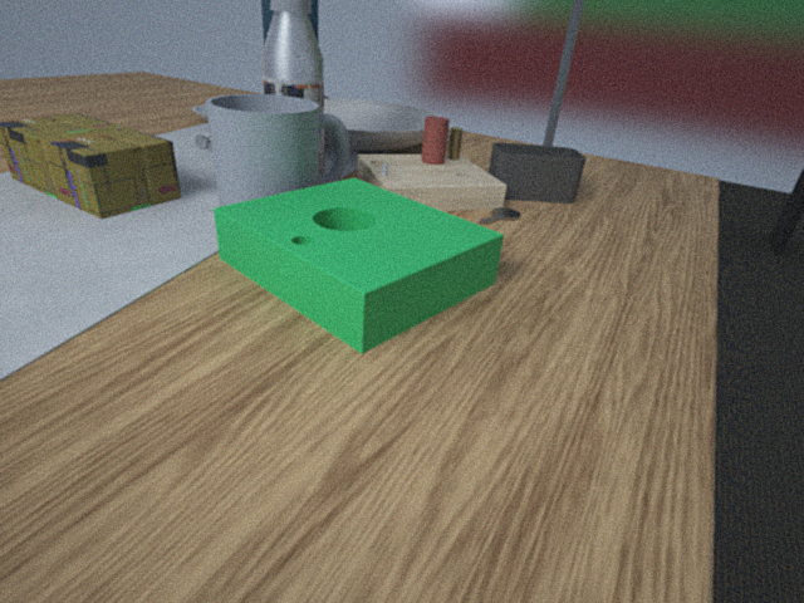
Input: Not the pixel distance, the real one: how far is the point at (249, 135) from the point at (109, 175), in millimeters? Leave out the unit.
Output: 106
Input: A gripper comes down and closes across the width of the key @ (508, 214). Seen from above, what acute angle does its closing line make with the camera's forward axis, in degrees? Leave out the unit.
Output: 54
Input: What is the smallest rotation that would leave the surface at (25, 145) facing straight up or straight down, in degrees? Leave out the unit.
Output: 90
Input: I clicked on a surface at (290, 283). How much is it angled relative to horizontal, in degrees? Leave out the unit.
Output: 90
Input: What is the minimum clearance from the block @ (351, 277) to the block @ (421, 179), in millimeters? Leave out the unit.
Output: 31
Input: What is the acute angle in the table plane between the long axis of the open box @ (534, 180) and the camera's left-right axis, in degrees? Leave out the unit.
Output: 1
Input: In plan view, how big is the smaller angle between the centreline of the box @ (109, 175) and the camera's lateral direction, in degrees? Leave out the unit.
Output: 33
